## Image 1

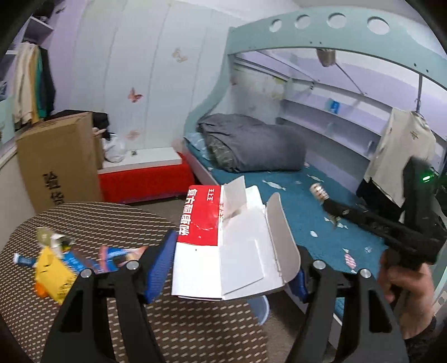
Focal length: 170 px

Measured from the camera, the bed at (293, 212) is 915 mm away.
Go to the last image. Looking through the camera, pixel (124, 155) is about 1237 mm away.
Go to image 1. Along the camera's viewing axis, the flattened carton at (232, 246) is 102 mm out.
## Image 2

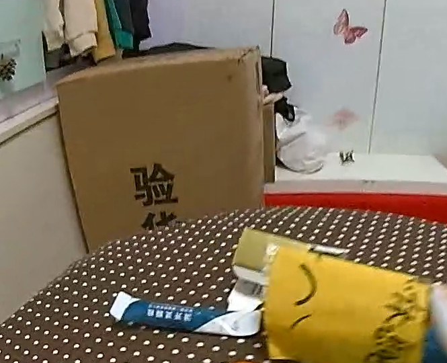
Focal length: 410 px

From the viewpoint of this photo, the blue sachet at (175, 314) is 267 mm away.
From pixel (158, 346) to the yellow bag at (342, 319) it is 130 mm.
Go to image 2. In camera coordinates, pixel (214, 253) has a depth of 358 mm.
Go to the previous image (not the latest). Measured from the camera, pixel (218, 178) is 1127 mm away.
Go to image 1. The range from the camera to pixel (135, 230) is 296 mm.
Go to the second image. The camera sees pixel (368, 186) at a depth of 1303 mm.
